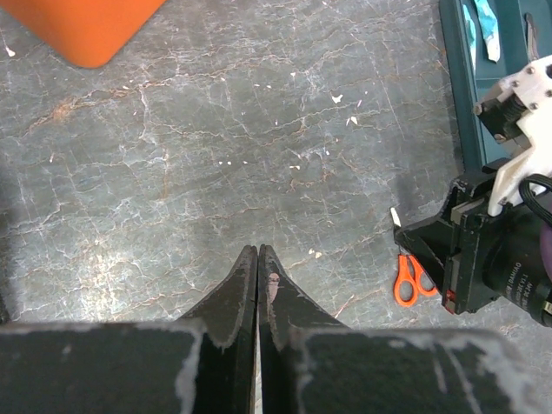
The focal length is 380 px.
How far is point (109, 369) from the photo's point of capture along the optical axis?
0.03 metres

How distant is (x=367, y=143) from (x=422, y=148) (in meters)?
0.06

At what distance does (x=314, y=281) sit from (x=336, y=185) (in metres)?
0.09

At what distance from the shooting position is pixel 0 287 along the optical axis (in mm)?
263

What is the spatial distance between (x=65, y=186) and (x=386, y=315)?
0.29 metres

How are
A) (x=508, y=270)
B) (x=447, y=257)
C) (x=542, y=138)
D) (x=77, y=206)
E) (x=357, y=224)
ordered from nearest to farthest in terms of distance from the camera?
(x=542, y=138)
(x=508, y=270)
(x=447, y=257)
(x=77, y=206)
(x=357, y=224)

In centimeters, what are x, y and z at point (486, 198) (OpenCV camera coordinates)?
(12.6, -0.5, 22.8)

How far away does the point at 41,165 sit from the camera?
0.905ft

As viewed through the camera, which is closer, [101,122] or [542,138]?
[542,138]

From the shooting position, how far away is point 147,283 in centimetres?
29.1

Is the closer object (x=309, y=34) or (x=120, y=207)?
(x=120, y=207)

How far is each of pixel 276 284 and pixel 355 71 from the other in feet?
0.99

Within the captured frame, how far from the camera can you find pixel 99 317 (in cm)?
28.0

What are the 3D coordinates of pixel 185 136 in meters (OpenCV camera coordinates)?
(-0.075, -0.058, 0.307)

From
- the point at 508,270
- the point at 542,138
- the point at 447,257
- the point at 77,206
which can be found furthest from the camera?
the point at 77,206

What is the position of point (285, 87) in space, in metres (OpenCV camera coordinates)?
(0.008, -0.106, 0.334)

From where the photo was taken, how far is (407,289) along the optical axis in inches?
13.94

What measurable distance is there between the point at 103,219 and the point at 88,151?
0.05 metres

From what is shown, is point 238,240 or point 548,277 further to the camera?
point 238,240

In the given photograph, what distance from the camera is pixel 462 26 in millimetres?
364

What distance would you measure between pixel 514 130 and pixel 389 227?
0.540 feet

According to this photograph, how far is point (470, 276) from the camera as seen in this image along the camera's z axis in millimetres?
242

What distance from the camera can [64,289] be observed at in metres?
0.27
